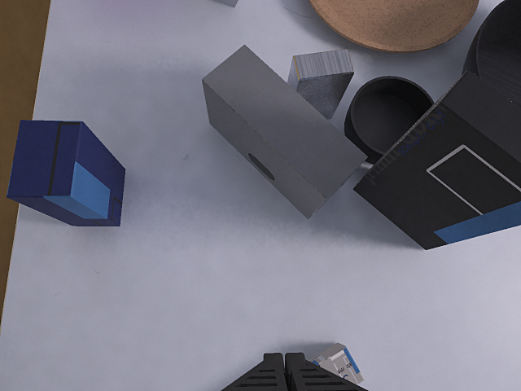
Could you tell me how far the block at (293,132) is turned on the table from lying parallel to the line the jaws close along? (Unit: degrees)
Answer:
46°.
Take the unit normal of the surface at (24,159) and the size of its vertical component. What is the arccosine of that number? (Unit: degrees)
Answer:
0°.
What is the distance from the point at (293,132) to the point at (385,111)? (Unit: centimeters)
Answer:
10.1 centimeters.
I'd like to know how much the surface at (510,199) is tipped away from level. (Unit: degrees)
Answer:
90°.
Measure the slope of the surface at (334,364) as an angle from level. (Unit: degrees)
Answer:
0°.
